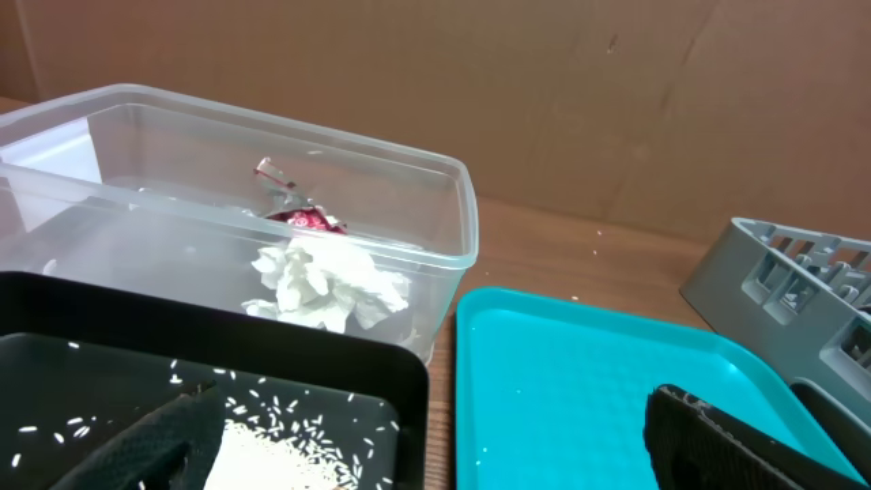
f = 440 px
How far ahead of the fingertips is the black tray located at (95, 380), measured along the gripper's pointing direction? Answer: about 12.0cm
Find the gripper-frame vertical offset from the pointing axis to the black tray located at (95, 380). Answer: 10.8cm down
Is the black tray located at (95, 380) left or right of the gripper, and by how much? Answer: 19.6cm to the left
